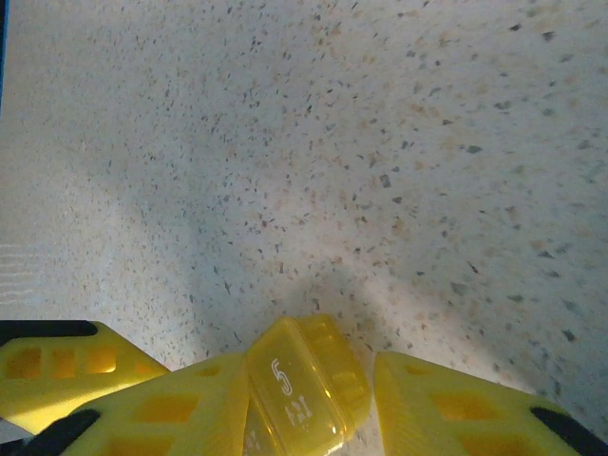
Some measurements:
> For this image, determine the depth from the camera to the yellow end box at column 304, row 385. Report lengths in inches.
Approx. 4.4 in.
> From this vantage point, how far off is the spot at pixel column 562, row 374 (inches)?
Approx. 3.5 in.
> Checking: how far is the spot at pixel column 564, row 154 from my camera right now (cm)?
Approx. 8.9 cm.
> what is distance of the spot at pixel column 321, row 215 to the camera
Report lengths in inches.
Approx. 5.4 in.
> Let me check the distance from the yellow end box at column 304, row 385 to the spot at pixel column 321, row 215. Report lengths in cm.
Approx. 5.9 cm.
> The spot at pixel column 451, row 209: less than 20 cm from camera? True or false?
True.
